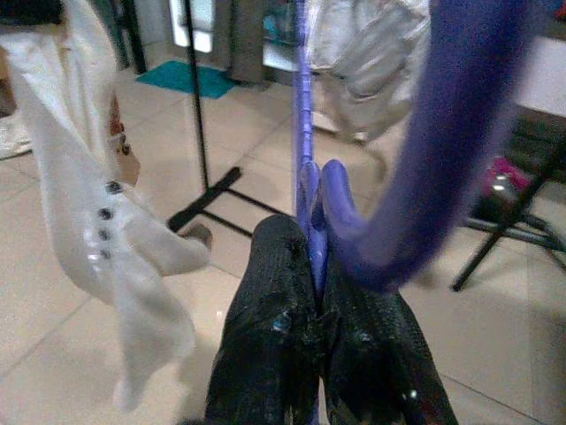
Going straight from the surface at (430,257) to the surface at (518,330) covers 1024 mm.
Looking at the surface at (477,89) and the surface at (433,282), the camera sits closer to the surface at (477,89).
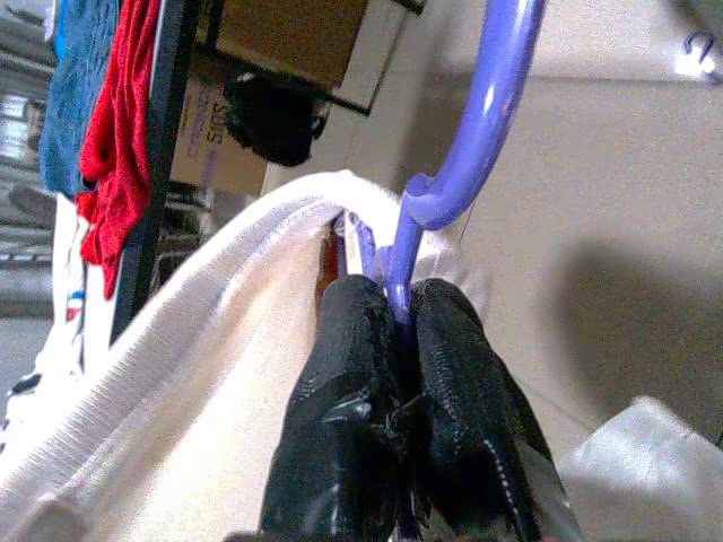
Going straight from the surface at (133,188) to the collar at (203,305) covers 348 mm.
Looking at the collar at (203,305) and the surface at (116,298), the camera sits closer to the collar at (203,305).
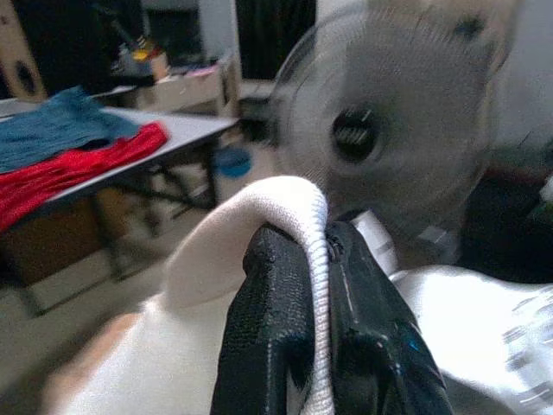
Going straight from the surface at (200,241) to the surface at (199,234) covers 2 mm.
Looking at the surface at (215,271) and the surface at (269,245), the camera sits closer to the surface at (269,245).
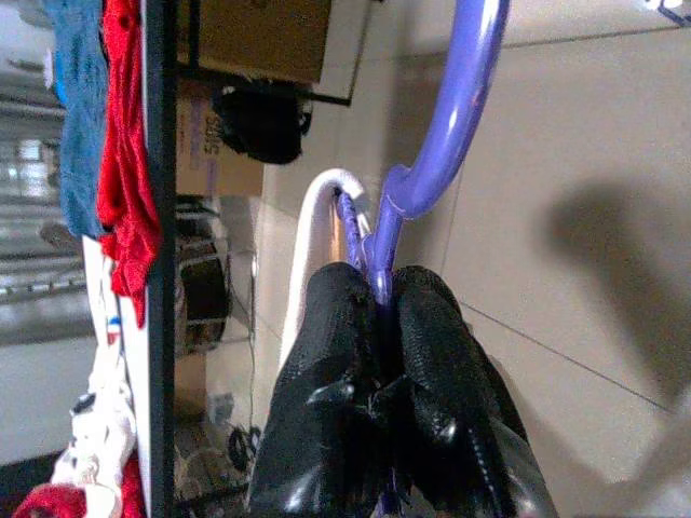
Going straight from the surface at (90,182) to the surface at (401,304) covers 586 mm.
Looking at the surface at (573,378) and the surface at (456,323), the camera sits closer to the surface at (456,323).
